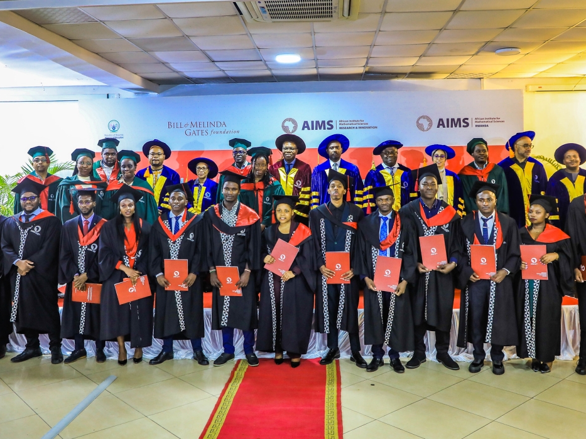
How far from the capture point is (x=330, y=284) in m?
4.15

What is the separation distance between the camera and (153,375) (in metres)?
4.08

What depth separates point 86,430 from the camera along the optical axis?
3.10 m

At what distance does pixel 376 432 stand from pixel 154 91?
20.5 ft

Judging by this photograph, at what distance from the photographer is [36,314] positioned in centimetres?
433

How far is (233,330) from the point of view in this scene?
442 centimetres

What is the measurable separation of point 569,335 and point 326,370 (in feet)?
7.28

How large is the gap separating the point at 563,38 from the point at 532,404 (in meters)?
4.18

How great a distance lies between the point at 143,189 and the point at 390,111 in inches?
137

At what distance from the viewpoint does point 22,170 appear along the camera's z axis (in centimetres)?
807

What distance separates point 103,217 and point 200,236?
1531 millimetres

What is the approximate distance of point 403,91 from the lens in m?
6.91

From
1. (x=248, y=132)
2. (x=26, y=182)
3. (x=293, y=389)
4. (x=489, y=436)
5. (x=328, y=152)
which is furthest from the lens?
(x=248, y=132)

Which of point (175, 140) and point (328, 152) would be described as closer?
point (328, 152)

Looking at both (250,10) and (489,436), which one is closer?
(489,436)

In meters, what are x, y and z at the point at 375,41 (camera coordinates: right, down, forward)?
(0.94, -2.03, 5.55)

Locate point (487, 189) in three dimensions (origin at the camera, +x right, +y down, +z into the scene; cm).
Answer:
(157, -24, 392)

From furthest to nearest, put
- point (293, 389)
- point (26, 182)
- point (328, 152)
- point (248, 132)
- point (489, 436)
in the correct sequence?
point (248, 132) > point (328, 152) > point (26, 182) > point (293, 389) > point (489, 436)

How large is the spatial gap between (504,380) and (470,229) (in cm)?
122

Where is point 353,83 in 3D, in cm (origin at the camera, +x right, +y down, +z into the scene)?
(92, -207, 743)

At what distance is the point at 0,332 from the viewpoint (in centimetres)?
444

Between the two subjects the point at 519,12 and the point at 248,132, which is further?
the point at 248,132

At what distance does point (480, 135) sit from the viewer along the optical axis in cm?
661
